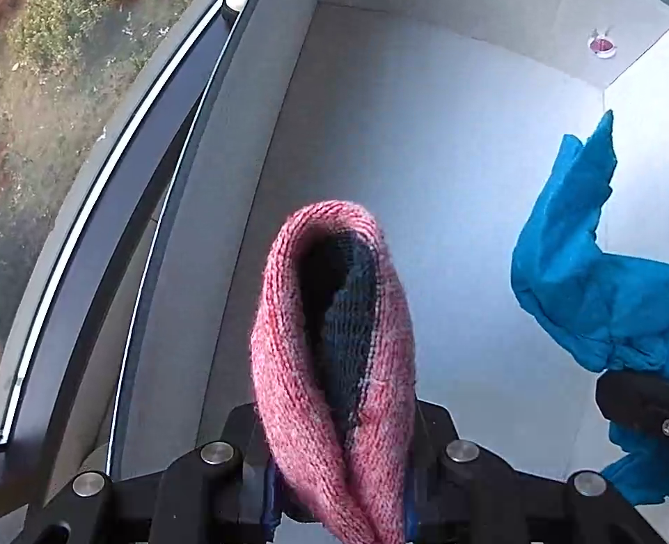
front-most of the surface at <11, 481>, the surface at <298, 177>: the surface at <298, 177>
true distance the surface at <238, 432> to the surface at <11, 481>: 71.8 centimeters
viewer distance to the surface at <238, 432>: 8.6 centimeters
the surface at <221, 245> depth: 16.9 centimeters
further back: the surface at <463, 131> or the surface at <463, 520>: the surface at <463, 131>
